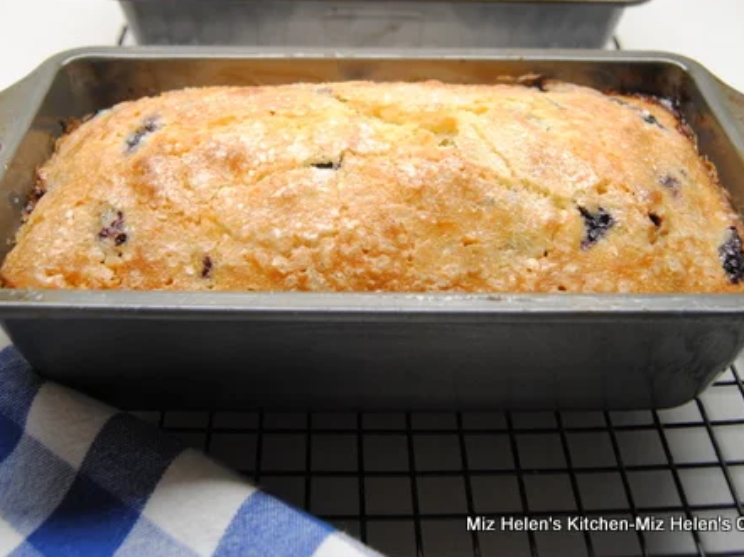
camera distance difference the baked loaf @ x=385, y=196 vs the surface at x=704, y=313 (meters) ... 0.051
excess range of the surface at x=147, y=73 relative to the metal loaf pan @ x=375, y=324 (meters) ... 0.104
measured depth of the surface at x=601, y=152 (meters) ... 0.392
